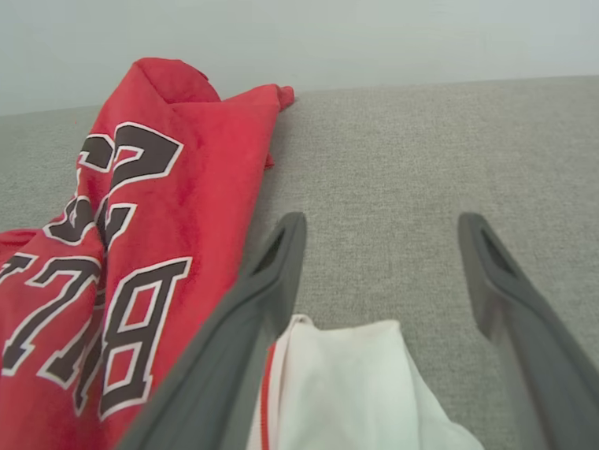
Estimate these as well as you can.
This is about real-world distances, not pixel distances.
| est. distance the spot at (x=32, y=422) to the spot at (x=208, y=31) | 514 mm |
| nearest pick (the spot at (x=32, y=422), the spot at (x=582, y=91)) | the spot at (x=32, y=422) |
| farther from lens, the spot at (x=208, y=31) or the spot at (x=340, y=168) | the spot at (x=208, y=31) |
| the spot at (x=452, y=137) distance from viewpoint | 267 mm |
| farther from camera (the spot at (x=559, y=42) vs the spot at (x=437, y=344)) | the spot at (x=559, y=42) |
